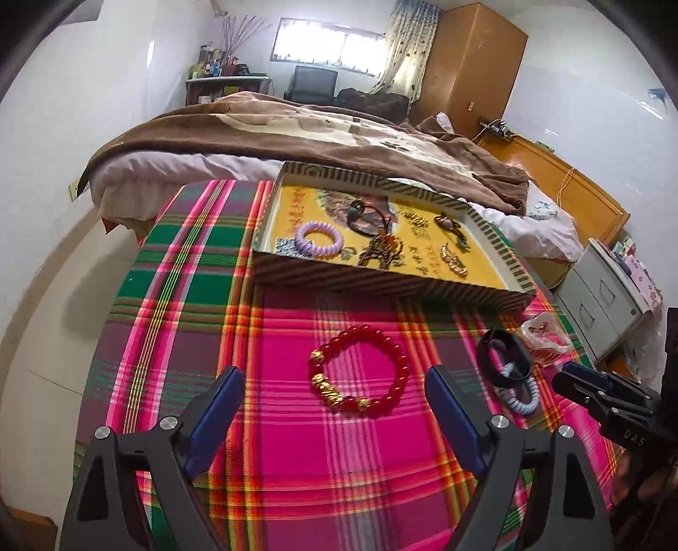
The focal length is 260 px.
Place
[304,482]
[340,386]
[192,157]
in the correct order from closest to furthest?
[304,482] < [340,386] < [192,157]

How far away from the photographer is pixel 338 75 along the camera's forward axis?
1895mm

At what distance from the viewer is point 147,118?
1.123 meters

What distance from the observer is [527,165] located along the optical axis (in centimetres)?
129.2

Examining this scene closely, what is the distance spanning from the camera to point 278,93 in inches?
76.37

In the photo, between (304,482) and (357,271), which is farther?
(357,271)

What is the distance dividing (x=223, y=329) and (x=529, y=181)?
5.405 ft

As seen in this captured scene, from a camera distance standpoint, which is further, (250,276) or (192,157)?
(192,157)

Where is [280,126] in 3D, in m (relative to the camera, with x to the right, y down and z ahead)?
(-0.194, -0.590, 0.751)

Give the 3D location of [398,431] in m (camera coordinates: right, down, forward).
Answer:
(0.042, 0.089, 0.153)

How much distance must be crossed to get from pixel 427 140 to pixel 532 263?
1.151 meters

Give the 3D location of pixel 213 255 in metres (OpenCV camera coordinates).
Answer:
(-0.117, -0.040, 0.228)

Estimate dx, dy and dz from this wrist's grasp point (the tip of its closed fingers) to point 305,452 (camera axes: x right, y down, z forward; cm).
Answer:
(-1.8, 5.6, 0.3)

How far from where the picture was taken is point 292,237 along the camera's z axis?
268 mm

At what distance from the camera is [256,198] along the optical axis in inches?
12.52

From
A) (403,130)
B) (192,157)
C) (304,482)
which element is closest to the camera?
(304,482)

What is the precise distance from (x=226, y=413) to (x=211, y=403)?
11 mm

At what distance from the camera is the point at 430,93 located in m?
1.751

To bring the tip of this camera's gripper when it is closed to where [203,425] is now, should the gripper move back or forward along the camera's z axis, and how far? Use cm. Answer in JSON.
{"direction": "back", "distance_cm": 5.9}

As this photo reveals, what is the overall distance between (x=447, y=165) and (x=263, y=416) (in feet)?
4.179

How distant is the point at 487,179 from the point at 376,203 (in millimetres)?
1083

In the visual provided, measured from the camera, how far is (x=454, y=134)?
150.8cm

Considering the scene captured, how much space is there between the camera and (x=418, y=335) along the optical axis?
21.6 cm

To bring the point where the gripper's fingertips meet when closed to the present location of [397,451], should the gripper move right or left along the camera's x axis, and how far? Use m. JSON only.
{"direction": "right", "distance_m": 0.040}

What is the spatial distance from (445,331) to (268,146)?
25.14 inches

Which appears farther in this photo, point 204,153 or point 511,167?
point 511,167

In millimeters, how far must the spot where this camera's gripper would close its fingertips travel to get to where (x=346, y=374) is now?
51
